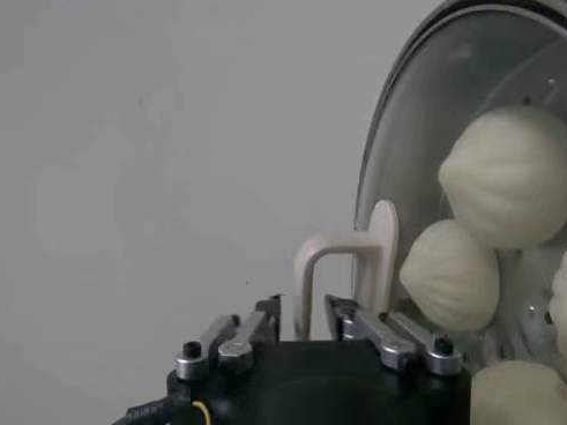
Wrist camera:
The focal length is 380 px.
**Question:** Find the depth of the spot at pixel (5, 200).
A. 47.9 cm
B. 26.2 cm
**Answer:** A

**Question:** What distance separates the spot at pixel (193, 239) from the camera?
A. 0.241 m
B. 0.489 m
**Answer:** B

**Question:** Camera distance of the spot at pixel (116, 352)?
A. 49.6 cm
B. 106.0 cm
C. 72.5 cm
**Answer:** A

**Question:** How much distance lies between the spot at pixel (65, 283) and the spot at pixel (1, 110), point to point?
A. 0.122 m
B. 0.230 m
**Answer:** B

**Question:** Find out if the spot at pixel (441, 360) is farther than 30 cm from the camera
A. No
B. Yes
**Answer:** A

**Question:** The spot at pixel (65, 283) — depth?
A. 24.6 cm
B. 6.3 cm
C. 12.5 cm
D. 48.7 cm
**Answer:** D

